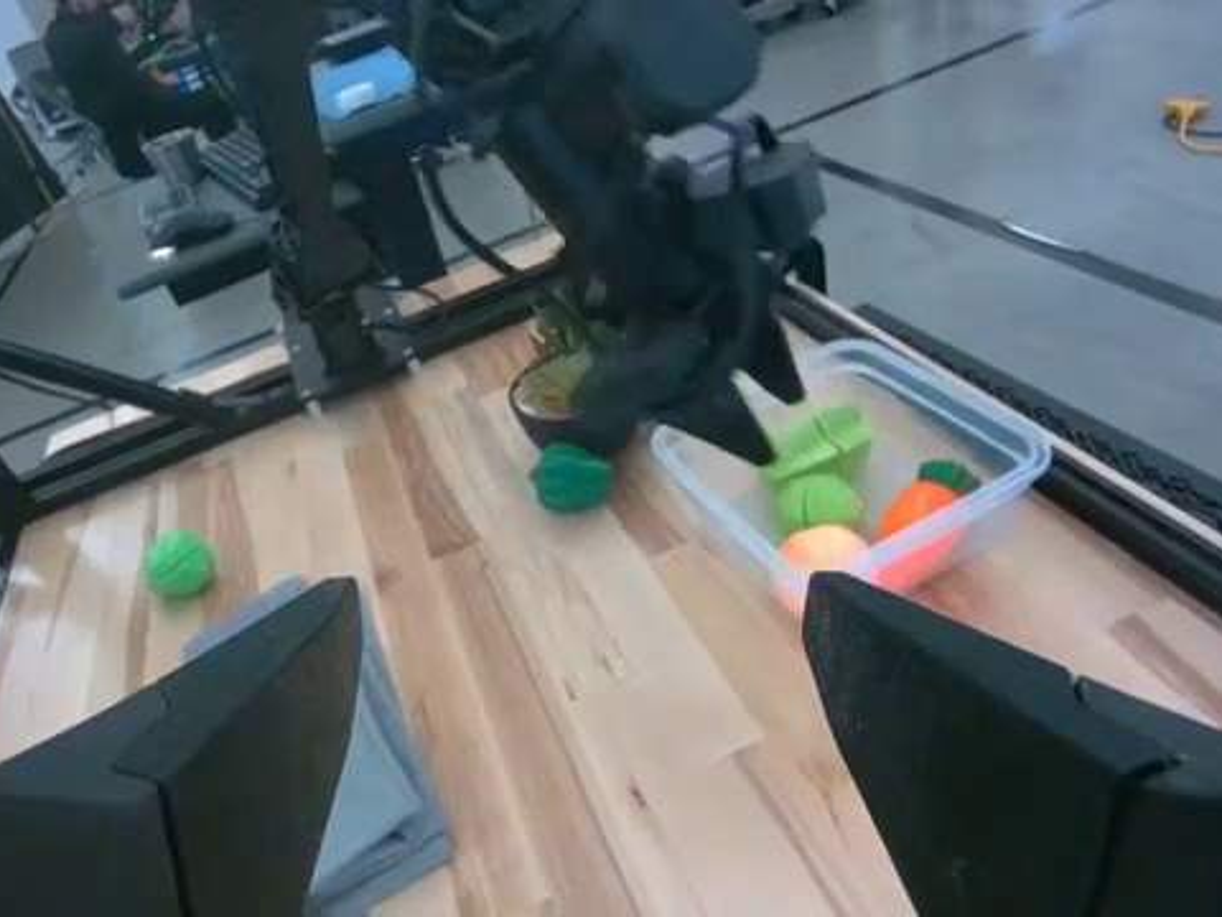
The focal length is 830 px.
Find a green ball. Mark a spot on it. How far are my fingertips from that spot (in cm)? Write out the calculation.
Where the fingertips would meet: at (589, 602), depth ≈ 10.9 cm
Green ball: at (179, 556), depth ≈ 62.9 cm
Forward = object depth - fingertip depth = 62.9 - 10.9 = 52.0 cm
Right of the fingertips ≈ -26.1 cm
Down from the fingertips ≈ 5.4 cm
Total distance = sqrt(forward^2 + right^2 + down^2) = sqrt(52.0^2 + (-26.1)^2 + 5.4^2) = 58.4 cm
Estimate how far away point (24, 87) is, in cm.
491.9
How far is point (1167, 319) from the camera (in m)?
1.89
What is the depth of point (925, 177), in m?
2.75
